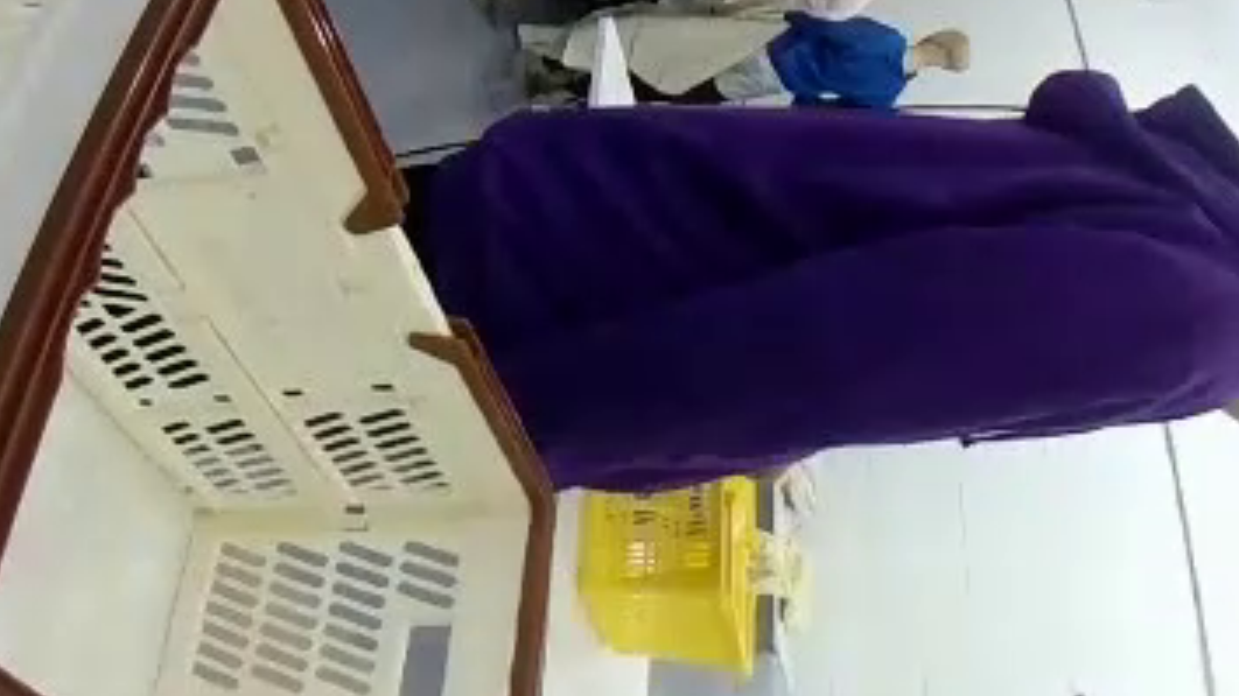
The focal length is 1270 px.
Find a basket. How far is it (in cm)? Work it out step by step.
Location: (670, 557)
Opposite edges: (578, 572), (750, 577)
Size in the image = √((750 - 578)² + (577 - 572)²) = 172 px
Real size ≈ 22.2 cm
Distance from the camera = focal length × real size / size in the image = 1270 × 22.2 / 172 = 163.9 cm
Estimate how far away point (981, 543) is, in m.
5.071
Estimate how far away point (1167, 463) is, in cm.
490.6
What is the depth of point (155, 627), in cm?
62.6
